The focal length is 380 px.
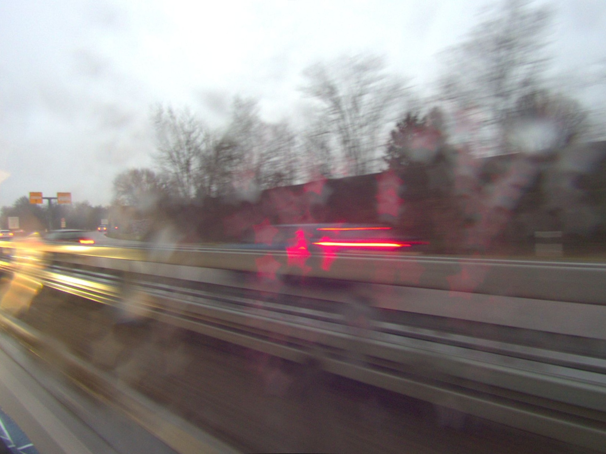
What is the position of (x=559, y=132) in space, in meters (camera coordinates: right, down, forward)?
(11.23, -4.04, 16.80)

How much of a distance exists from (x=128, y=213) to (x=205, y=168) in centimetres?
3425

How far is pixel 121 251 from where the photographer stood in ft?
17.8

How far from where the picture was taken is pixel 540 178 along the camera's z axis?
17505 mm

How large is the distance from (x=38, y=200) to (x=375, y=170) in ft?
203

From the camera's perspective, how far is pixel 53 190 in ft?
208

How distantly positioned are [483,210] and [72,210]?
6730cm

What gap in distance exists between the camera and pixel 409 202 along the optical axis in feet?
80.0

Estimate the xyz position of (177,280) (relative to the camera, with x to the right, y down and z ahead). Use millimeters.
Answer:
(-3524, 1446, 10494)

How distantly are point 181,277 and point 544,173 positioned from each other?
16.4 m

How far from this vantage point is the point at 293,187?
32565 millimetres

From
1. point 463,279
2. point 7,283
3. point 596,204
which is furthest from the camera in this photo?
point 596,204

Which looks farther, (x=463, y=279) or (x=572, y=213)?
(x=572, y=213)

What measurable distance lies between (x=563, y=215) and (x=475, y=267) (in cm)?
1891

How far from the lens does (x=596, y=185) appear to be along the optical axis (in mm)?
19403

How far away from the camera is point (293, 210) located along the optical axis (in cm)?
3016

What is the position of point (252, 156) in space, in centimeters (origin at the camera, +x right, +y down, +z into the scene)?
(-433, -587, 3218)

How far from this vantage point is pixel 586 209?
18433 mm

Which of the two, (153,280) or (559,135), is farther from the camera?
(559,135)

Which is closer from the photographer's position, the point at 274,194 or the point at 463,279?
the point at 463,279

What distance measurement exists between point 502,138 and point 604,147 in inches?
157

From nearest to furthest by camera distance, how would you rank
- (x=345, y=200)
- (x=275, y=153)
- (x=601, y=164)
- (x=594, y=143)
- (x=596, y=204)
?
1. (x=594, y=143)
2. (x=596, y=204)
3. (x=601, y=164)
4. (x=345, y=200)
5. (x=275, y=153)

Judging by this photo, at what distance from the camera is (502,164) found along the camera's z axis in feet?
68.4
